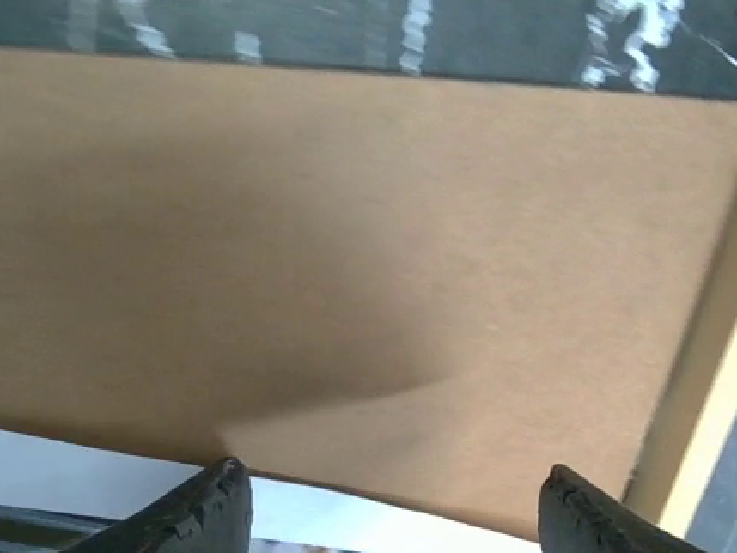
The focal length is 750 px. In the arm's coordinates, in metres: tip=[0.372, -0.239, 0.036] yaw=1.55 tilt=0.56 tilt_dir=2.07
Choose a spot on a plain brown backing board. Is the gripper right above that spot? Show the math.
Plain brown backing board: pixel (339, 277)
Spot straight below the gripper: (357, 427)
Error right in the image ≈ -0.002 m
Error up in the image ≈ 0.036 m
Image right, in the arm's axes = (cos(yaw), sin(yaw)) = (cos(1.55), sin(1.55)) = (0.021, 1.000)
Image up, in the arm's axes = (-sin(yaw), cos(yaw)) = (-1.000, 0.021)
Move = error right × image right + error up × image up = -0.002 × (0.021, 1.000) + 0.036 × (-1.000, 0.021) = (-0.036, -0.001) m
New position = tip + move = (0.372, -0.239) + (-0.036, -0.001) = (0.336, -0.240) m
Distance to move = √((-0.036)² + (-0.001)²) = 0.036 m
Lined up (within 0.02 m)? 0.036 ≥ 0.02, so no
